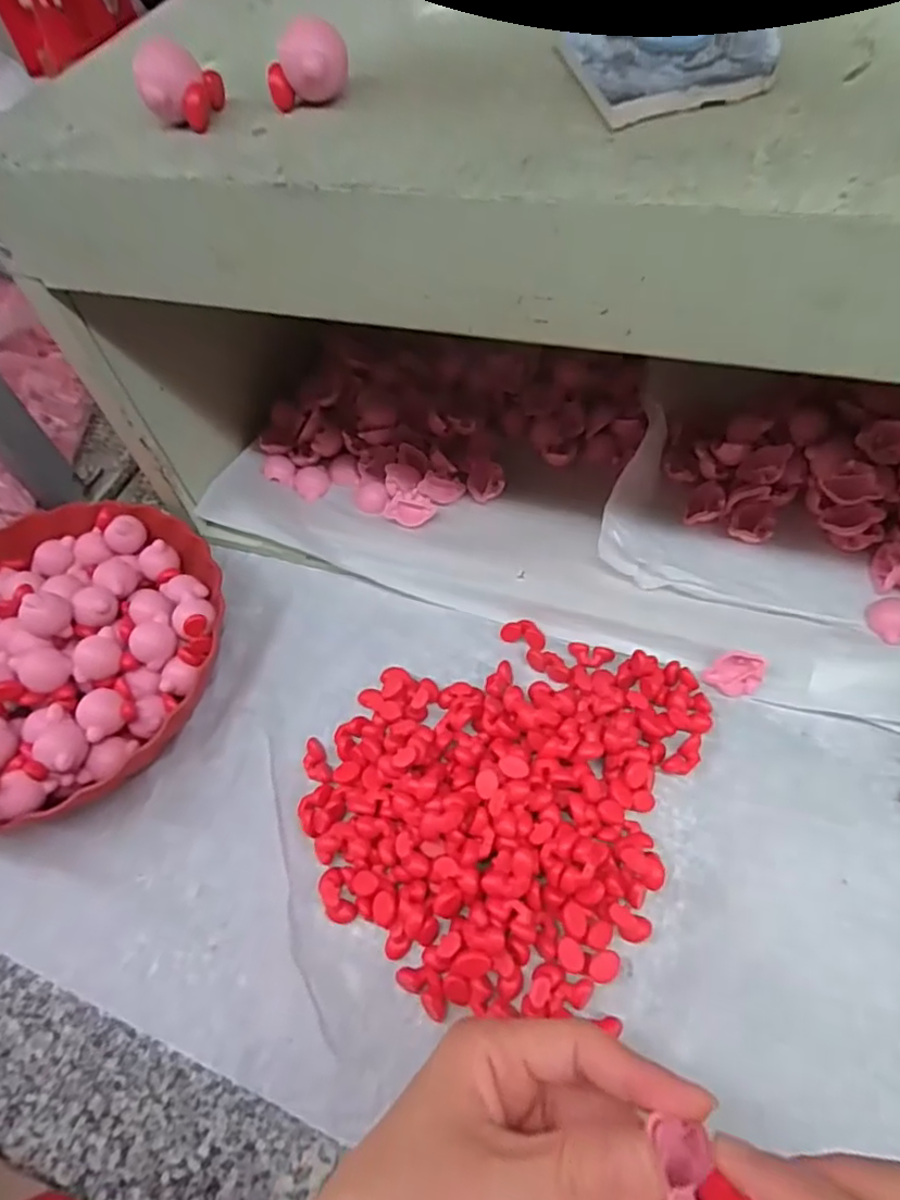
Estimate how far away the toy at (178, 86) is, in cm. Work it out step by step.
Endpoints: (136, 53), (219, 112)
Physical size ≈ 4.5 cm
Size in pixels = √((219 − 136)² + (112 − 53)²) = 102 px
Focal length ≈ 670 px
Distance = focal length × physical size ÷ size in pixels = 670 × 4.5 ÷ 102 = 29.6 cm
